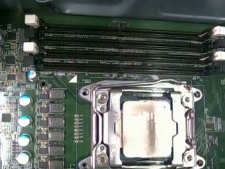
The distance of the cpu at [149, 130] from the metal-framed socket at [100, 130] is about 39 millimetres.
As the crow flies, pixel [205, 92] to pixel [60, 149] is 131 millimetres.
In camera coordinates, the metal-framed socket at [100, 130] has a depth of 174 millimetres.
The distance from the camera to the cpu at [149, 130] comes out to 180 millimetres.
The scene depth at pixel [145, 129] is 179 millimetres.
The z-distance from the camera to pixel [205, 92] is 204 millimetres.
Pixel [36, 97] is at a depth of 173 millimetres.
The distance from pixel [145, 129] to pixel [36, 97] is 88 millimetres.
